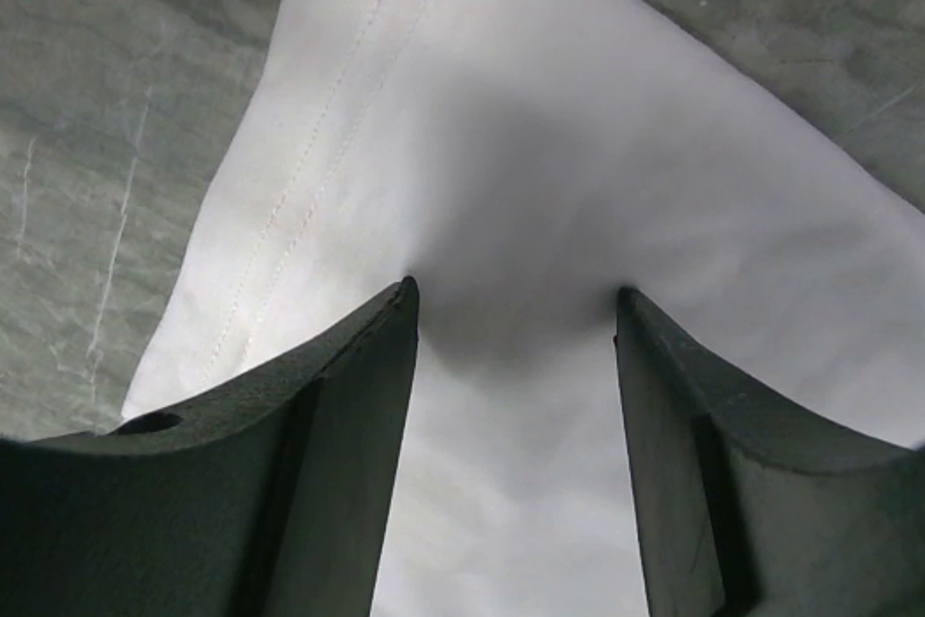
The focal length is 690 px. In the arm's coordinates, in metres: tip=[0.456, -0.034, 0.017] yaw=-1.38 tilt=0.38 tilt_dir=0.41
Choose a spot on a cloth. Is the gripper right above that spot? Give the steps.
Cloth: pixel (478, 122)
Spot straight below the gripper: (519, 289)
Error right in the picture ~ -0.008 m
Error up in the picture ~ 0.039 m
Picture right, in the arm's axes = (cos(yaw), sin(yaw)) = (cos(-1.38), sin(-1.38)) = (0.190, -0.982)
Picture up, in the arm's axes = (-sin(yaw), cos(yaw)) = (0.982, 0.190)
Move = error right * picture right + error up * picture up = -0.008 * (0.190, -0.982) + 0.039 * (0.982, 0.190) = (0.037, 0.015) m
Target = tip + move = (0.456, -0.034) + (0.037, 0.015) = (0.493, -0.019) m
Distance to move = sqrt(0.037**2 + 0.015**2) = 0.040 m
Lined up (within 0.02 m)? 0.040 >= 0.02, so no
